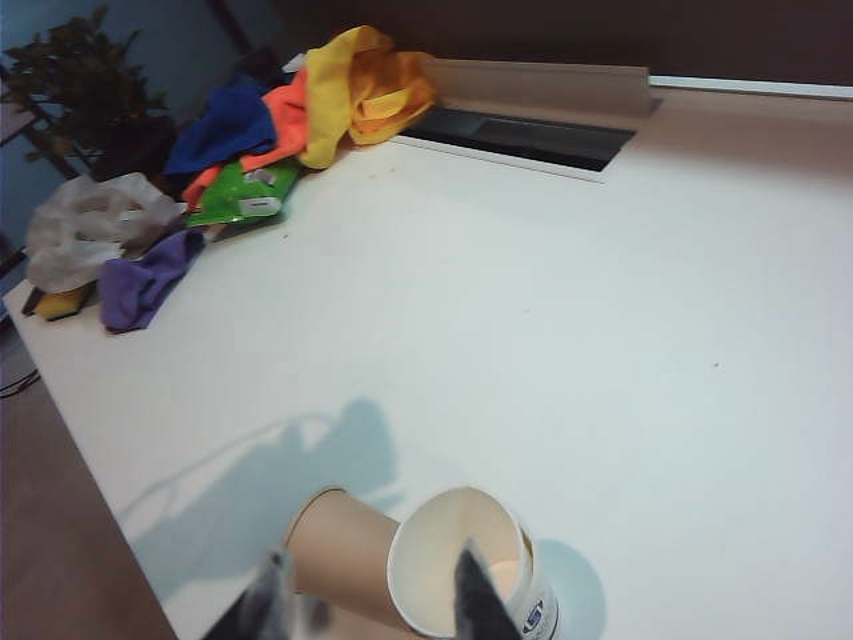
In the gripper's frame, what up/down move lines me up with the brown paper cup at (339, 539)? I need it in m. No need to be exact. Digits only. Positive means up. -0.25
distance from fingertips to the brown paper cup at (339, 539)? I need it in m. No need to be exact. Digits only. 0.32
